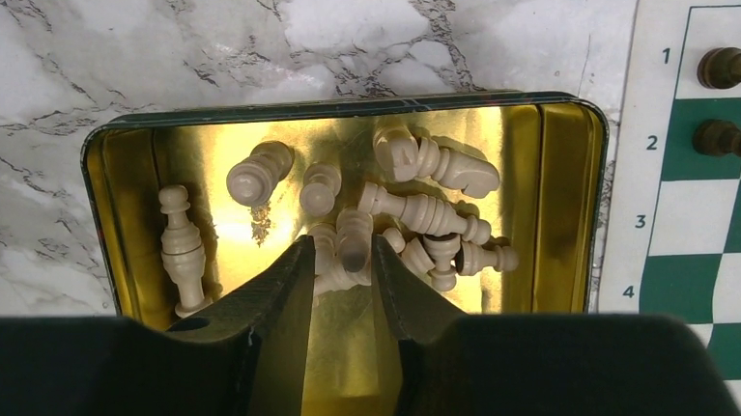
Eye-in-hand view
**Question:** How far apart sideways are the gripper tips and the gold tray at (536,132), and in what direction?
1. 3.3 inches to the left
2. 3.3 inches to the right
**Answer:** 2

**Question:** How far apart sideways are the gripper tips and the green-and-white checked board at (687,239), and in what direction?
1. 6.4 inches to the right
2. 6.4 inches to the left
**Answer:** 1

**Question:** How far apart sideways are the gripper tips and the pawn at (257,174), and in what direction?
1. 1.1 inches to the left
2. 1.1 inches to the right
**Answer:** 1

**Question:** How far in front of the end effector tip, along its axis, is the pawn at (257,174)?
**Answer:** 0.5 inches

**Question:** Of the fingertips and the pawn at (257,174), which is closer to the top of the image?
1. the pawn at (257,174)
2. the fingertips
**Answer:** 1

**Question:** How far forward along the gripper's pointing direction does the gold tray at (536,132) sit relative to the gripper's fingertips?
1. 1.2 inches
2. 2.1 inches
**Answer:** 2

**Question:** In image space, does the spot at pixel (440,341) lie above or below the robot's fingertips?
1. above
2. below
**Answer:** 2

